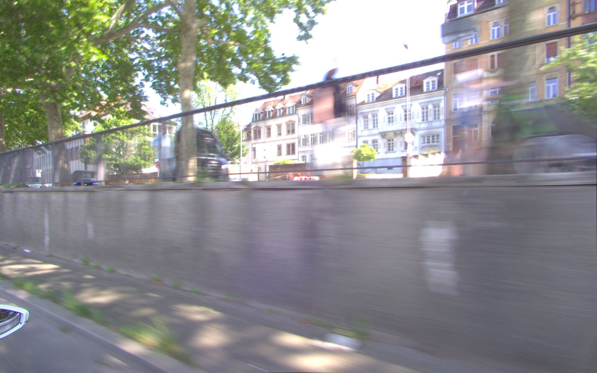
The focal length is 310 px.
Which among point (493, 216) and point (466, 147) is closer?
point (493, 216)

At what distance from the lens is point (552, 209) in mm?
2129

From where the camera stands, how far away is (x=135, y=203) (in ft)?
16.0

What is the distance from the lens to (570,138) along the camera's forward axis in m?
2.77

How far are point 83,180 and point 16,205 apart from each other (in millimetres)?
3378

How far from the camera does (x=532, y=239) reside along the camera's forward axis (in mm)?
2199

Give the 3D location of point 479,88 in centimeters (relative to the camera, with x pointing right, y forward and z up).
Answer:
(148, 251, 82)

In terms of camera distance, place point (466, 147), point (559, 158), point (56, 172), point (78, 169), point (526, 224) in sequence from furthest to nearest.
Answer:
point (56, 172)
point (78, 169)
point (466, 147)
point (559, 158)
point (526, 224)

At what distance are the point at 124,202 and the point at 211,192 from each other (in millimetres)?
2100

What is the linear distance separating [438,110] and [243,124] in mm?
2258

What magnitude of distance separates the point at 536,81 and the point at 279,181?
103 inches

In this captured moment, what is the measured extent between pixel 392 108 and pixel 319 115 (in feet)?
3.87

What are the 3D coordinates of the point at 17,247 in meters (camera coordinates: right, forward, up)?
(-6.94, 7.53, -1.31)

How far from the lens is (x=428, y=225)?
8.37ft

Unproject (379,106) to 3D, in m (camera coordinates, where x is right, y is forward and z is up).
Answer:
(0.77, 2.93, 0.79)

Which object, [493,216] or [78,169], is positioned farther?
[78,169]

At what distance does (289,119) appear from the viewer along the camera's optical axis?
3.46m

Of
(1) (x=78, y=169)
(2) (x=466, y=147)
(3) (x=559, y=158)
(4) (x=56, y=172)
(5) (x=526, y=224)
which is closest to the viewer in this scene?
(5) (x=526, y=224)

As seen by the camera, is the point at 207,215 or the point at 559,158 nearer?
the point at 559,158

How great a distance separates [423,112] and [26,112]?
988 inches

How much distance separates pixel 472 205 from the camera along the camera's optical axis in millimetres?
2391

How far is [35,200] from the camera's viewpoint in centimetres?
717

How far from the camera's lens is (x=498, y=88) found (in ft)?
8.08
